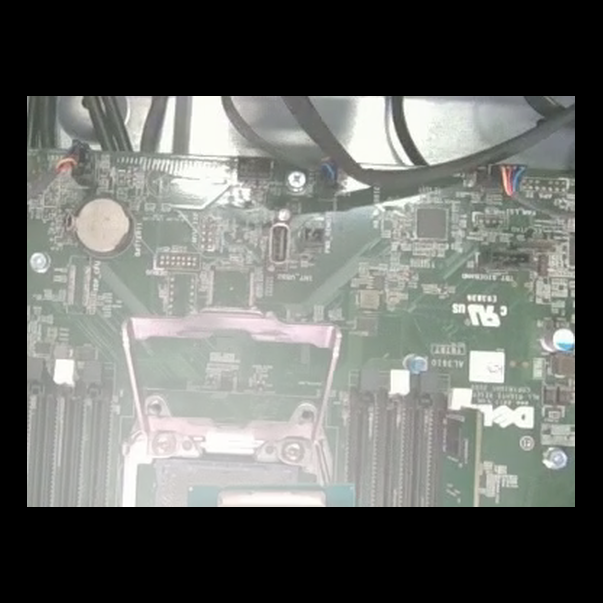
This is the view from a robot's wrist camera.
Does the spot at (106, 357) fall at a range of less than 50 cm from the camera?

Yes.

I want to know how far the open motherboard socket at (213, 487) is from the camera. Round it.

15 cm.

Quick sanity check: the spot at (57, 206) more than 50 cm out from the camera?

No.

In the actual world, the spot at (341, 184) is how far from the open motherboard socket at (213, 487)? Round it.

13 cm.

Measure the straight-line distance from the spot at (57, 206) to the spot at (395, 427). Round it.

15 cm.

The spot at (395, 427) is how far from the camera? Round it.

21 cm.

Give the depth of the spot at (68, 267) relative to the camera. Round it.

21 cm.

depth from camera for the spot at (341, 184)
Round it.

22 cm.

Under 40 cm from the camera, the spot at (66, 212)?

Yes.

